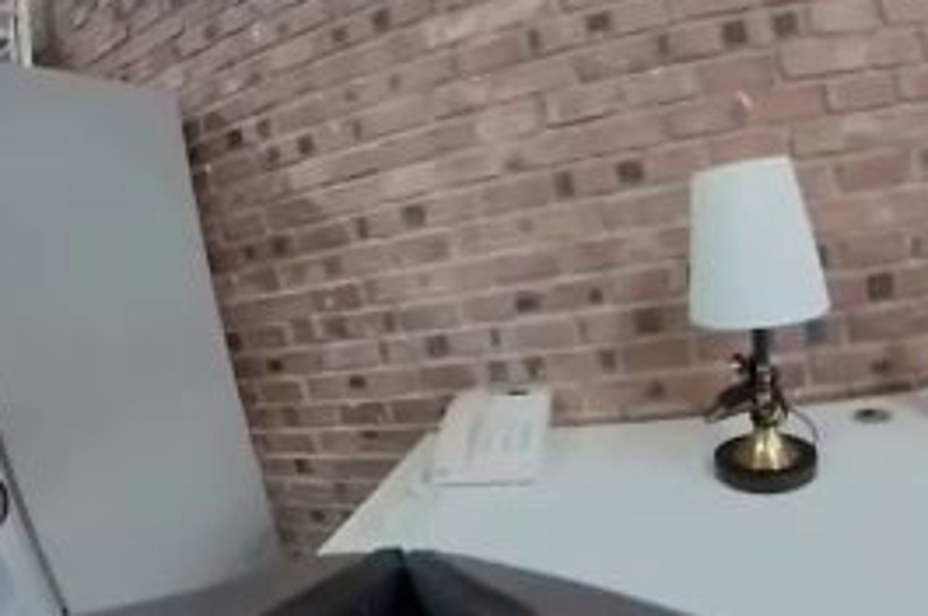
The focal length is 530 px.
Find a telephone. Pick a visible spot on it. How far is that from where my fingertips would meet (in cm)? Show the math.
Where the fingertips would meet: at (381, 537), depth ≈ 10.7 cm
Telephone: at (495, 432), depth ≈ 79.1 cm
Forward = object depth - fingertip depth = 79.1 - 10.7 = 68.4 cm
Right of the fingertips ≈ 13.2 cm
Down from the fingertips ≈ 16.6 cm
Total distance = sqrt(forward^2 + right^2 + down^2) = sqrt(68.4^2 + 13.2^2 + 16.6^2) = 71.6 cm
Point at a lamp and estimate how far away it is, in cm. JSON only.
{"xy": [761, 278], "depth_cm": 49.5}
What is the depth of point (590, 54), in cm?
76.4
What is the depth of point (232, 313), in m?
1.095
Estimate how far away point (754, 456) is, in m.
0.563
